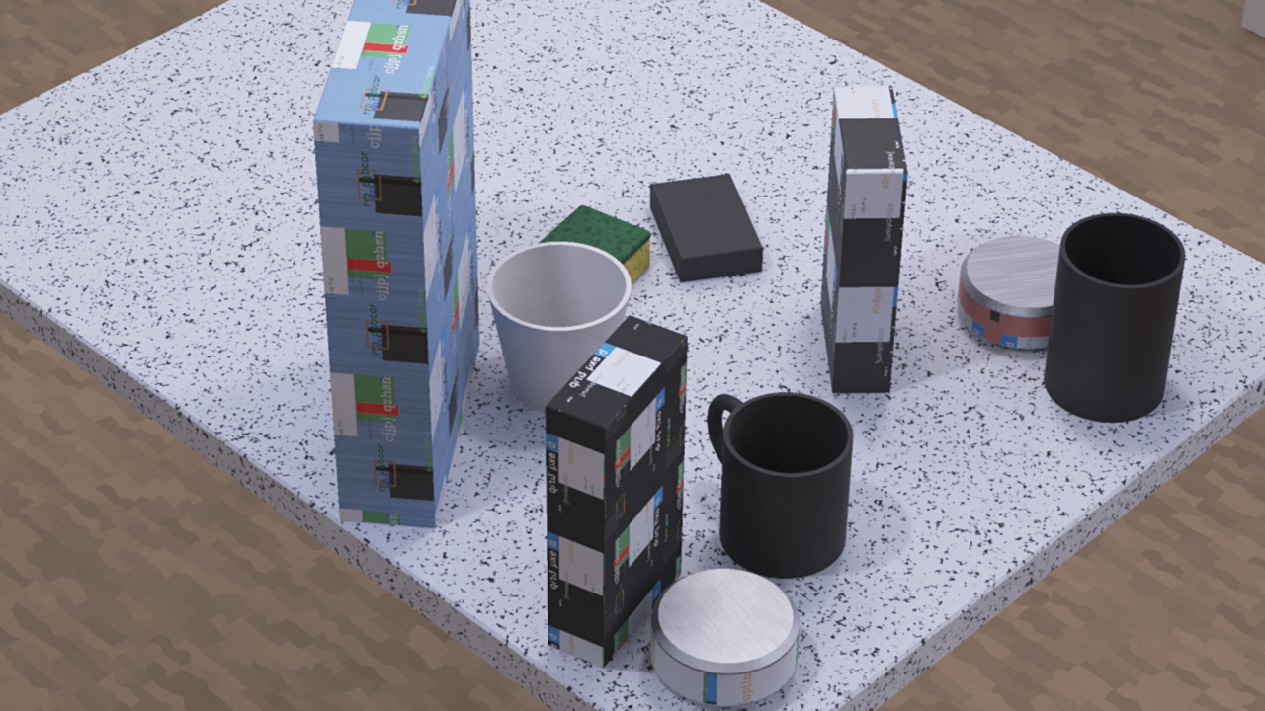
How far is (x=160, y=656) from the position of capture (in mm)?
2874

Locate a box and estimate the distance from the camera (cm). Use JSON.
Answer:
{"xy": [615, 489], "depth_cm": 170.4}

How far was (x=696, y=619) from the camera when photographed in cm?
176.1

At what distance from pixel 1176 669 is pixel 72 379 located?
1.158 m

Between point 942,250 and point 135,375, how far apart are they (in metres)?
0.546

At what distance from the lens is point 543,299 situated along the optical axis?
197.8cm

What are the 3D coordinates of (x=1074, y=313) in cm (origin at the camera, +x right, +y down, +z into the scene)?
(27.4, -2.6, 191.4)

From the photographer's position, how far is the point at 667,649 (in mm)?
1746

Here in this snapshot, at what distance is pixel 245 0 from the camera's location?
7.616ft

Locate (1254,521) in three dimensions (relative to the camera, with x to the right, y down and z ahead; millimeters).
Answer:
(611, 164, 3033)

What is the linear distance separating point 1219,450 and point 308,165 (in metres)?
1.279

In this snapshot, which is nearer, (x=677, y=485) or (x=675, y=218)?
(x=677, y=485)

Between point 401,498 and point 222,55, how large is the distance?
534mm

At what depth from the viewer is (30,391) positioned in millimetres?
3169

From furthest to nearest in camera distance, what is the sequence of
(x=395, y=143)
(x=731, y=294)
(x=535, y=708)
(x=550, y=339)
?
(x=535, y=708) → (x=731, y=294) → (x=550, y=339) → (x=395, y=143)

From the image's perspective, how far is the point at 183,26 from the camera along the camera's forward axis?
229.3 centimetres

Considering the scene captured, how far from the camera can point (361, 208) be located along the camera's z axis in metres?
1.721

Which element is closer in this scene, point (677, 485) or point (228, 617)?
point (677, 485)
